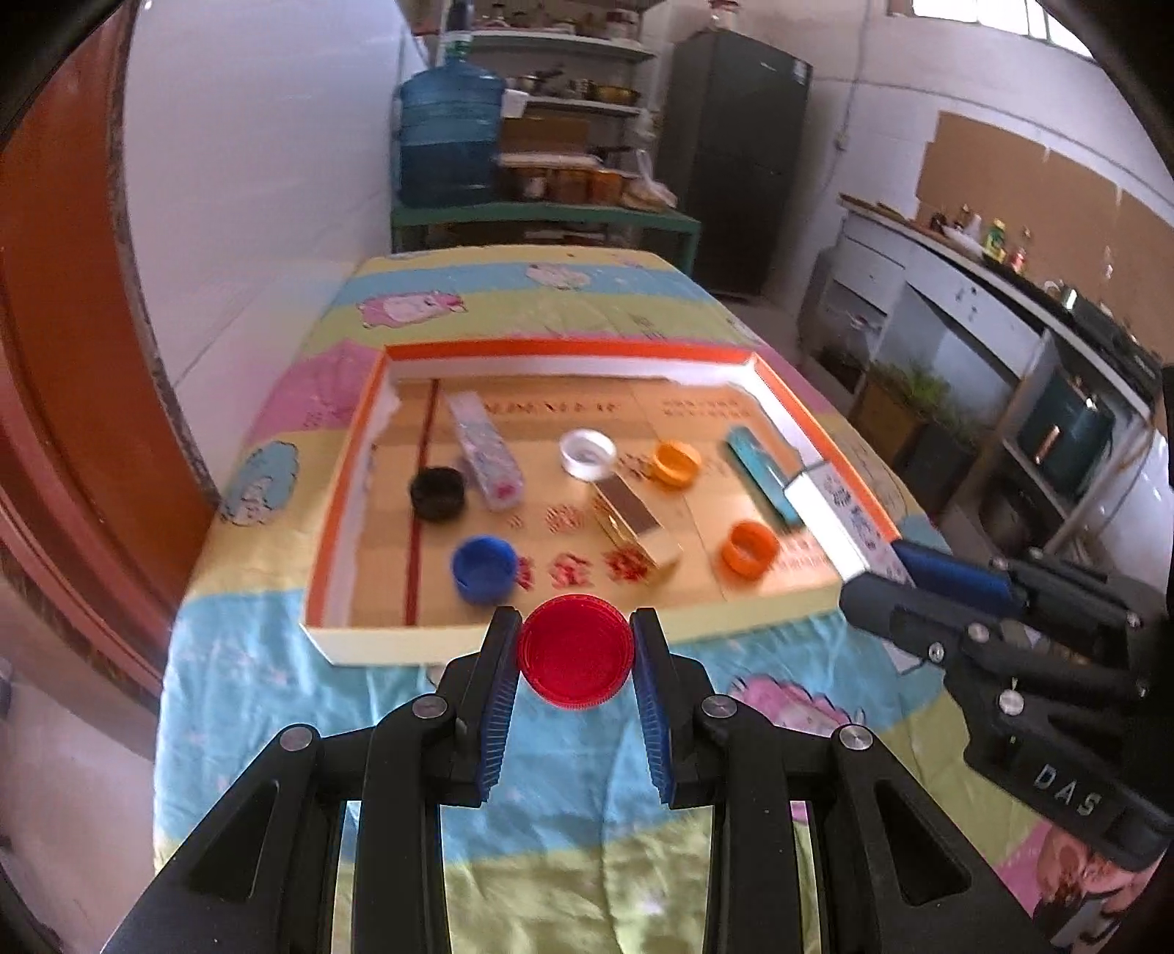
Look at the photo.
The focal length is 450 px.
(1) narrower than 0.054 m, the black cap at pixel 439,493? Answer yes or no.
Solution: Yes
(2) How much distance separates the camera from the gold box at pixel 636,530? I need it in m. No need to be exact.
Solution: Somewhere near 0.21 m.
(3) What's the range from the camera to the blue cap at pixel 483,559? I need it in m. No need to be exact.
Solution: That's 0.20 m.
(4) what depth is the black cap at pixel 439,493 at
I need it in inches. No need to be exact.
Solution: The black cap at pixel 439,493 sits about 9 in away.
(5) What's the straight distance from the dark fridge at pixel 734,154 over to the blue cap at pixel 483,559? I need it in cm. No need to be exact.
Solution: That's roughly 231 cm.
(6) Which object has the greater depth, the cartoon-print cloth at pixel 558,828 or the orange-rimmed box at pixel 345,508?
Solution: I'd go with the orange-rimmed box.
